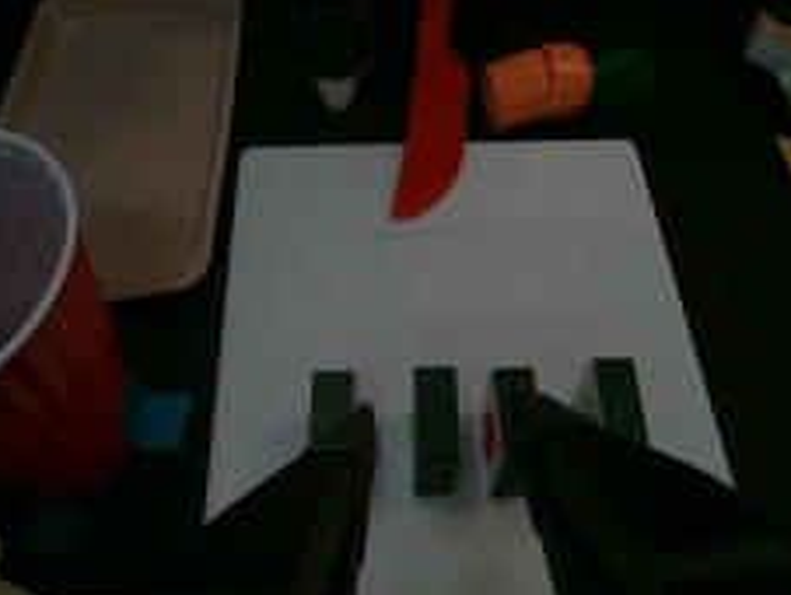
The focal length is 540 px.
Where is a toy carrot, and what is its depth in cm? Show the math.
Position in the image: (544, 82)
Endpoints: (480, 93), (652, 65)
Span in the image = √((652 − 480)² + (93 − 65)²) = 174 px
True span ≈ 11.7 cm
Distance = focal length × true span ÷ span in the image = 540 × 11.7 ÷ 174 = 36.3 cm
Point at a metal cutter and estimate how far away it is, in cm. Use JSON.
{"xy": [327, 29], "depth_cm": 37.6}
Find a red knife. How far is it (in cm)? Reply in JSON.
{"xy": [432, 92], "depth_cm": 35.2}
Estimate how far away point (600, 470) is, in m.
0.095
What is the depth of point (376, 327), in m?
0.287
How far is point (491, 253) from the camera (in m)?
0.310
